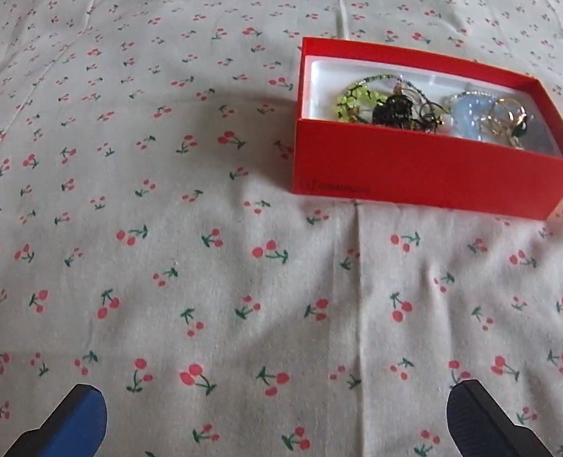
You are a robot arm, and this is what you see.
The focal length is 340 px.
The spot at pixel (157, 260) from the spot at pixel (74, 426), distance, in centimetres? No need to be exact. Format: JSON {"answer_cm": 14}
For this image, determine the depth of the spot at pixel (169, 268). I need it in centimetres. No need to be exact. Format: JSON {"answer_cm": 21}
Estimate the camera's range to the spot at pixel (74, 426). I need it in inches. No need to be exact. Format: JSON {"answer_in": 3}
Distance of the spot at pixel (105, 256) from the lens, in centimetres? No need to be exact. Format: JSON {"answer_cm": 22}
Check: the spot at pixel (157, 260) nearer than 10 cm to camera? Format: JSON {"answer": false}
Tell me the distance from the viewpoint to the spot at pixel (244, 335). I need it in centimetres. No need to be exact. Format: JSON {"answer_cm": 19}
